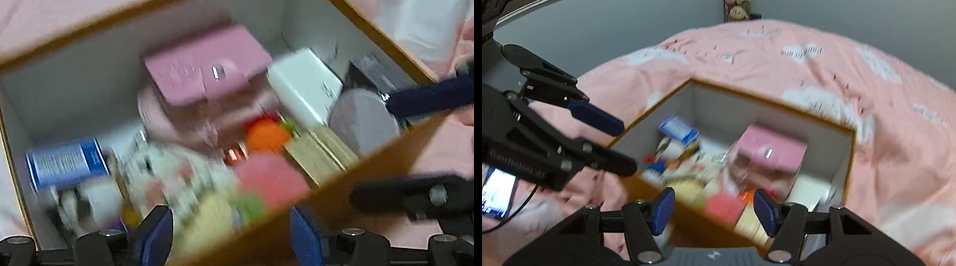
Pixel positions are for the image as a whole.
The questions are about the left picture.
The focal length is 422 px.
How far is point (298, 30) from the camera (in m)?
0.427
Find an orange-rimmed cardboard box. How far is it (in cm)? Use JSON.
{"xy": [133, 9], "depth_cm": 33.2}
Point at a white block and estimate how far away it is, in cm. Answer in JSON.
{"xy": [303, 83], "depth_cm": 39.1}
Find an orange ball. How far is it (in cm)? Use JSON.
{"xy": [266, 133], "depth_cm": 34.9}
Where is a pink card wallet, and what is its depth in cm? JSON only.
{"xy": [204, 69], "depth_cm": 35.8}
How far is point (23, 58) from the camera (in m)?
0.302
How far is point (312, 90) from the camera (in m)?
0.386
